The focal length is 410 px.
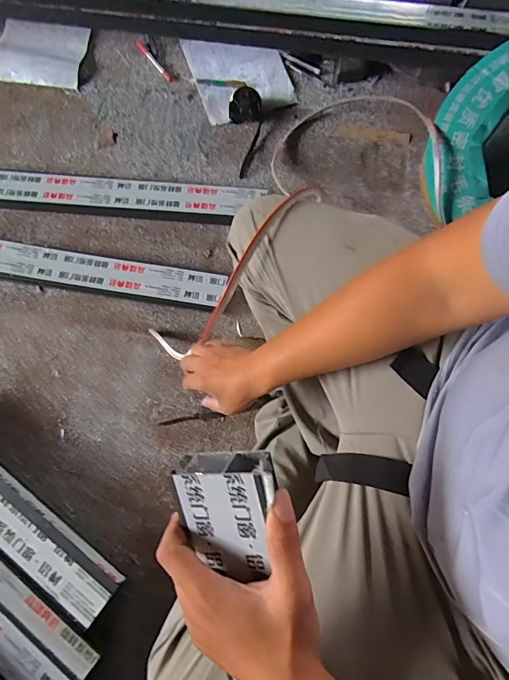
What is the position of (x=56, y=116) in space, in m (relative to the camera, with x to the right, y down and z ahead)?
(-0.440, -0.497, 0.905)

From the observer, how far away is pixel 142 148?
0.894 meters

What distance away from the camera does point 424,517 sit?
0.377 m

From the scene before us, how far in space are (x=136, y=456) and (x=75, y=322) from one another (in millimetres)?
286

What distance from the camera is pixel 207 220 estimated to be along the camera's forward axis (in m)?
0.836

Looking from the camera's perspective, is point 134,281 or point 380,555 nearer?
point 380,555

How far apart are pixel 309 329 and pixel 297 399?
225 millimetres

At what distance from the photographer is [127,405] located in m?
0.757

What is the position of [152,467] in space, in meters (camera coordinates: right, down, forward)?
(-0.185, 0.230, 0.734)

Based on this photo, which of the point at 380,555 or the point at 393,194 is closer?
the point at 380,555

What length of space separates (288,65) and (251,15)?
0.484 ft

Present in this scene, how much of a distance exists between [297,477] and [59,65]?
3.359 ft

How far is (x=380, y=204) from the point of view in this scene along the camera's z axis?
0.874 meters

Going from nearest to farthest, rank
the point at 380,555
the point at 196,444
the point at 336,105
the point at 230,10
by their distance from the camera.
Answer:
1. the point at 380,555
2. the point at 196,444
3. the point at 230,10
4. the point at 336,105

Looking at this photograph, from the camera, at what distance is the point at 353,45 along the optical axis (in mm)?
847

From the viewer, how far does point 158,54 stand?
37.30 inches

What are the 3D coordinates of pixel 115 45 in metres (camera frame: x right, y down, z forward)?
(-0.325, -0.686, 0.950)

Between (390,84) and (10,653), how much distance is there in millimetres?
1273

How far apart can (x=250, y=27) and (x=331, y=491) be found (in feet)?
2.931

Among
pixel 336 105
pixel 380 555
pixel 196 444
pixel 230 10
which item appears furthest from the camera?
pixel 336 105

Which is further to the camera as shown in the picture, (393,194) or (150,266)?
(393,194)

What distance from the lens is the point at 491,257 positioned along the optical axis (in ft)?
0.924

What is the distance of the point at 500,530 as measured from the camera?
256 mm
